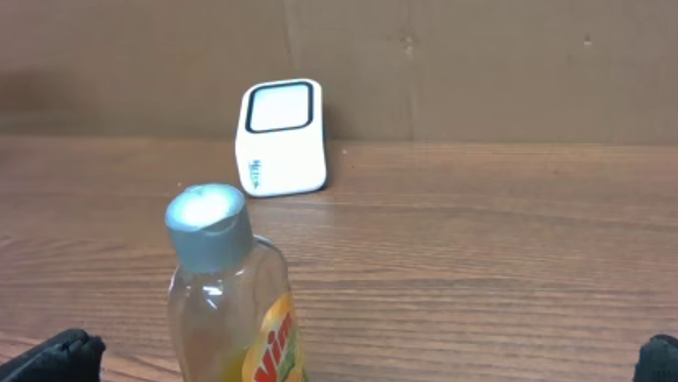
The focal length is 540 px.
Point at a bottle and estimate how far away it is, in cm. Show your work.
Position in the image: (231, 312)
Edge pixels: (175, 343), (295, 315)
Apparent size = √((295 − 175)² + (343 − 315)²) = 123 px
Actual size ≈ 5.0 cm
Distance = focal length × actual size ÷ apparent size = 540 × 5.0 ÷ 123 = 22.0 cm
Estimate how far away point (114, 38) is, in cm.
73.2
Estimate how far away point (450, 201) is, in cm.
51.3
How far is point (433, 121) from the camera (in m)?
0.643
